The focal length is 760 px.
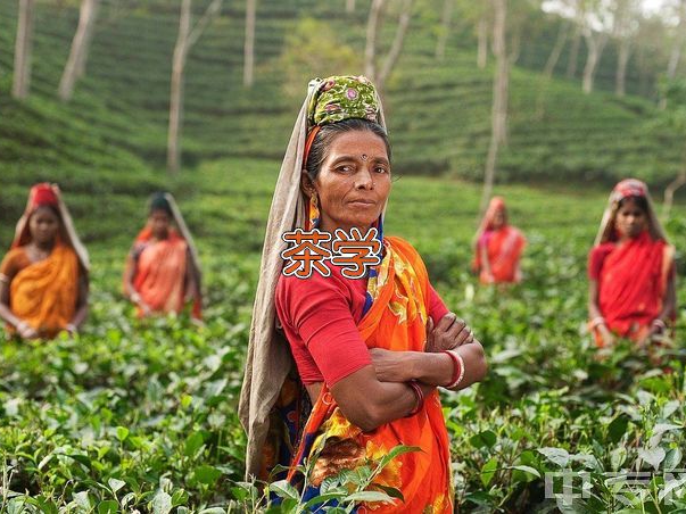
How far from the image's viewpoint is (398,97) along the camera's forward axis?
32.7 m

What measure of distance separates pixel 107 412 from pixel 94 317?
3.90m

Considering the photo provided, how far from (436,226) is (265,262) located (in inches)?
716

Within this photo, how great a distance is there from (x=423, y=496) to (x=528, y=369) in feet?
6.55

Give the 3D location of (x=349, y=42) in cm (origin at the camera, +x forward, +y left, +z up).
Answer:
(3679, -33, 1040)

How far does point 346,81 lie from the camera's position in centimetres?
179

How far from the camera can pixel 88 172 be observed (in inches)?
711

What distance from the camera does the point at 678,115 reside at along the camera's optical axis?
12.9 meters

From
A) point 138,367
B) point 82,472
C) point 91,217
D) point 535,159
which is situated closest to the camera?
point 82,472

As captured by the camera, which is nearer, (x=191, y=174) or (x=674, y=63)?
(x=191, y=174)

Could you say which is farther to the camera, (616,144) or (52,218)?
(616,144)

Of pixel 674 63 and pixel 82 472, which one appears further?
pixel 674 63

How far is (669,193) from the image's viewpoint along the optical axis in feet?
49.0

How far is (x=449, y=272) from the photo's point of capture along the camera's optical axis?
448 inches

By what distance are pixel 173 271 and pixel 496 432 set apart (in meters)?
4.22

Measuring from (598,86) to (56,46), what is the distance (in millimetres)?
29201

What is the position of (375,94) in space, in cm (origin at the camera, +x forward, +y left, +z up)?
(183, -8, 39)

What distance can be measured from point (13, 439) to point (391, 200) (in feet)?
68.0

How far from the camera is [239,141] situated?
28910 mm

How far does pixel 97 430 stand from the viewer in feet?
7.79

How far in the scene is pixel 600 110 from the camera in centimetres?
3294

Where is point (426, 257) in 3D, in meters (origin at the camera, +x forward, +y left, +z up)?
(11.59, -1.27, -0.01)

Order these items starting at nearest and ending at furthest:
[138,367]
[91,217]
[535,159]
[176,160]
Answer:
[138,367], [91,217], [176,160], [535,159]
